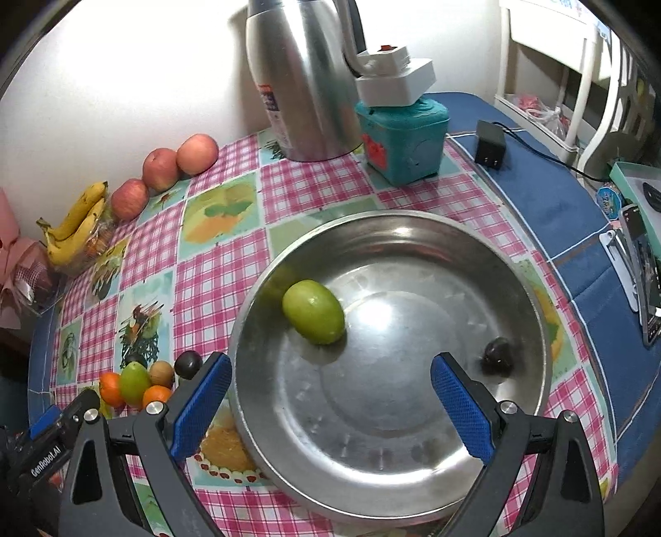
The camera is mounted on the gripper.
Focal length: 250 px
Q1. Reading this image like a line of English text, which would you reach first, the black adapter or the green fruit at [313, 310]?
A1. the green fruit

Q2. Suppose I flip the picture like a mirror. Where does the green fruit at [313, 310] land relative to the black adapter: left or right?
A2. right

